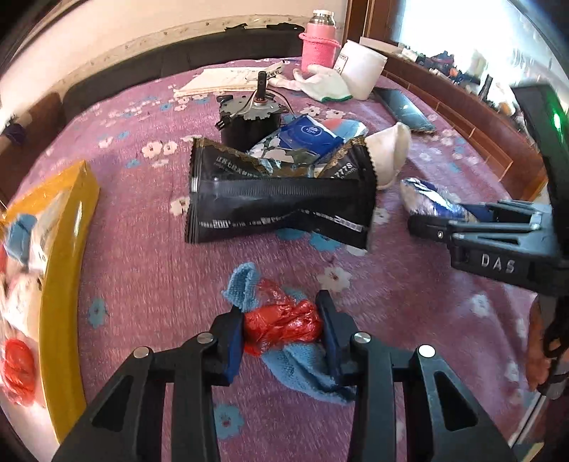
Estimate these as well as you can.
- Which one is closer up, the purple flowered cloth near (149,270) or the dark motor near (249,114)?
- the purple flowered cloth
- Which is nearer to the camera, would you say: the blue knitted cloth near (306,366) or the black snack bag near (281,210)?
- the blue knitted cloth
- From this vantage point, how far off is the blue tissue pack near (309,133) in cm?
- about 16.7 cm
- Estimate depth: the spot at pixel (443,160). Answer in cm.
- about 25.1 cm
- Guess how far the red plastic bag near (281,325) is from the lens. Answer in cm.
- about 9.4 cm
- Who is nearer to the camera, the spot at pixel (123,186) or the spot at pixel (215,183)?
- the spot at pixel (215,183)
